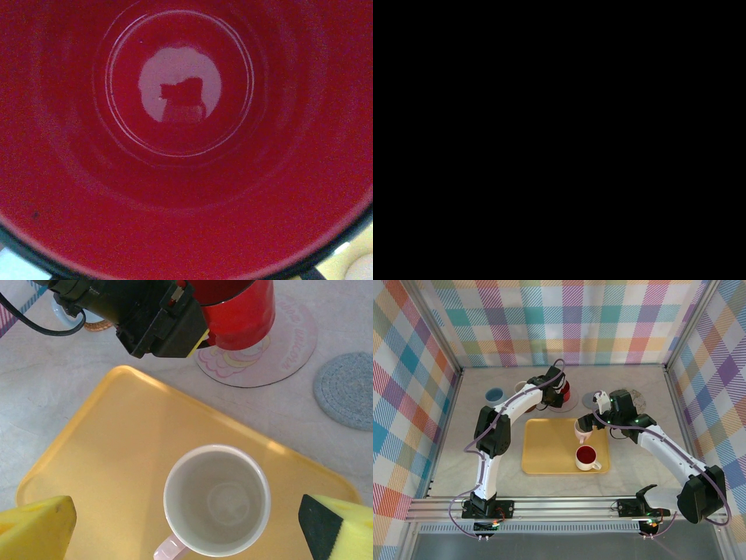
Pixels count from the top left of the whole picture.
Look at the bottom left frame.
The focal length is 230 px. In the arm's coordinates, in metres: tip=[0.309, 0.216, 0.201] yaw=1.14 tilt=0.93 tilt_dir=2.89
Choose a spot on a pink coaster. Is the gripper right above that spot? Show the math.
Pink coaster: at (274, 350)
Where the gripper would land: (226, 521)
Offset right in the picture ≈ 0.088 m
Offset up in the picture ≈ 0.221 m
Picture right, in the arm's axes = (cos(yaw), sin(yaw)) = (cos(1.14), sin(1.14)) = (0.418, 0.909)
Picture up, in the arm's axes = (-sin(yaw), cos(yaw)) = (-0.909, 0.418)
Move = offset right × picture right + offset up × picture up = 0.088 × (0.418, 0.909) + 0.221 × (-0.909, 0.418) = (-0.164, 0.172) m
New position = tip + move = (0.309, 0.216) + (-0.164, 0.172) = (0.145, 0.388) m
Distance to move = √((-0.164)² + 0.172²) = 0.238 m
Lined up (within 0.02 m)? 0.238 ≥ 0.02, so no
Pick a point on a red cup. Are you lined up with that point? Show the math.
Red cup: at (239, 309)
Where the gripper would land: (226, 521)
Offset right in the picture ≈ 0.038 m
Offset up in the picture ≈ 0.175 m
Picture right, in the arm's axes = (cos(yaw), sin(yaw)) = (cos(1.14), sin(1.14)) = (0.418, 0.909)
Picture up, in the arm's axes = (-sin(yaw), cos(yaw)) = (-0.909, 0.418)
Move = offset right × picture right + offset up × picture up = 0.038 × (0.418, 0.909) + 0.175 × (-0.909, 0.418) = (-0.143, 0.108) m
New position = tip + move = (0.309, 0.216) + (-0.143, 0.108) = (0.166, 0.324) m
Distance to move = √((-0.143)² + 0.108²) = 0.179 m
Lined up (within 0.02 m)? 0.179 ≥ 0.02, so no
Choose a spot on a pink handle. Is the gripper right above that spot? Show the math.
Pink handle: at (170, 548)
Where the gripper would land: (226, 521)
Offset right in the picture ≈ -0.039 m
Offset up in the picture ≈ -0.021 m
Picture right, in the arm's axes = (cos(yaw), sin(yaw)) = (cos(1.14), sin(1.14)) = (0.418, 0.909)
Picture up, in the arm's axes = (-sin(yaw), cos(yaw)) = (-0.909, 0.418)
Move = offset right × picture right + offset up × picture up = -0.039 × (0.418, 0.909) + (-0.021) × (-0.909, 0.418) = (0.003, -0.044) m
New position = tip + move = (0.309, 0.216) + (0.003, -0.044) = (0.312, 0.172) m
Distance to move = √(0.003² + (-0.044)²) = 0.044 m
Lined up (within 0.02 m)? 0.044 ≥ 0.02, so no
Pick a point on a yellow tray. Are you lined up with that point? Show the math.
Yellow tray: at (116, 443)
Where the gripper would land: (226, 521)
Offset right in the picture ≈ -0.150 m
Offset up in the picture ≈ 0.108 m
Picture right, in the arm's axes = (cos(yaw), sin(yaw)) = (cos(1.14), sin(1.14)) = (0.418, 0.909)
Picture up, in the arm's axes = (-sin(yaw), cos(yaw)) = (-0.909, 0.418)
Move = offset right × picture right + offset up × picture up = -0.150 × (0.418, 0.909) + 0.108 × (-0.909, 0.418) = (-0.161, -0.091) m
New position = tip + move = (0.309, 0.216) + (-0.161, -0.091) = (0.148, 0.125) m
Distance to move = √((-0.161)² + (-0.091)²) = 0.185 m
Lined up (within 0.02 m)? 0.185 ≥ 0.02, so no
